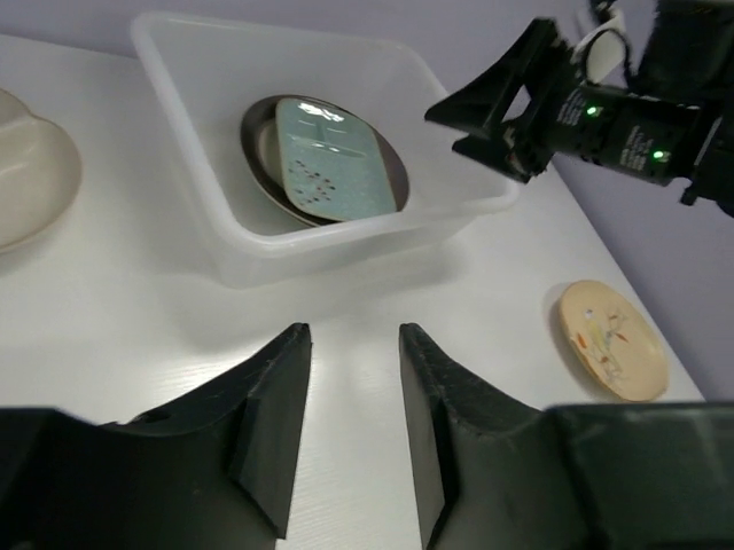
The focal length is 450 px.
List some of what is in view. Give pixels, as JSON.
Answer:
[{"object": "bin", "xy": [344, 246]}]

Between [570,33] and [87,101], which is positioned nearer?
[87,101]

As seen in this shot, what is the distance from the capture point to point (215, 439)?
6.2cm

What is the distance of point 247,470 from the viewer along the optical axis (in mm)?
77

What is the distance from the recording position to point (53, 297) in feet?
1.263

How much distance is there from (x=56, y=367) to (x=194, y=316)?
0.379 feet

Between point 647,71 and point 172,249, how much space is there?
0.433m

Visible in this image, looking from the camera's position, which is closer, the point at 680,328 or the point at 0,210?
the point at 0,210

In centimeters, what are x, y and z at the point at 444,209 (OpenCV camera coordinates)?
(7.9, -7.7, 47.5)

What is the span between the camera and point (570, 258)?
767mm

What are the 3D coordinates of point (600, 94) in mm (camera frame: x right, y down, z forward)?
(169, -137, 326)

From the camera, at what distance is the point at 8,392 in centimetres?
33.7

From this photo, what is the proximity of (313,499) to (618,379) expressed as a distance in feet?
1.573

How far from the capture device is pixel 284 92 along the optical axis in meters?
0.596

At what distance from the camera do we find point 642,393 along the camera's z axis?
0.636 meters

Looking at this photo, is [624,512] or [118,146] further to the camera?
[118,146]

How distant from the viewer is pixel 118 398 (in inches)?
14.39

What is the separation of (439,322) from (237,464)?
498 mm
